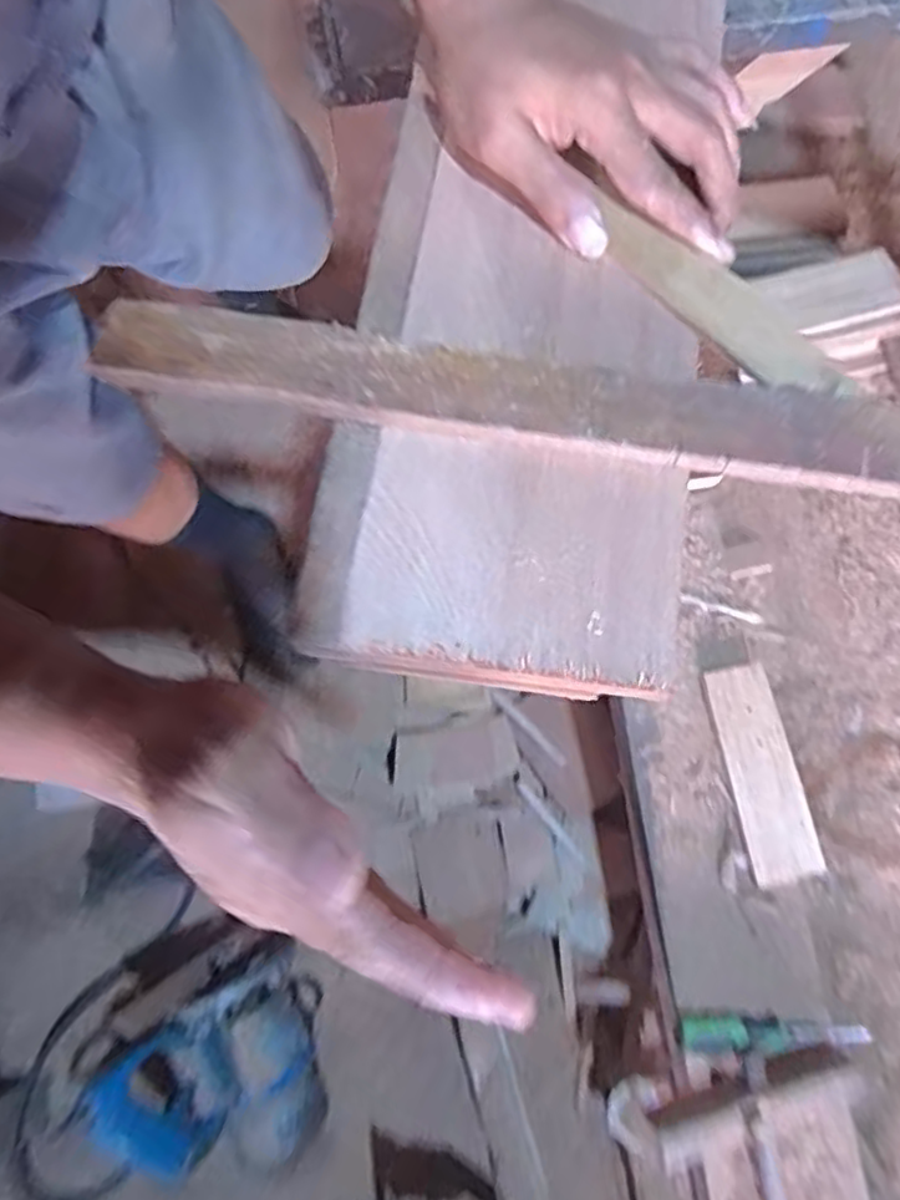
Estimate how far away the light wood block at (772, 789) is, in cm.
82.0
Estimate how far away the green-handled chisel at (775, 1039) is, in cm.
73.5
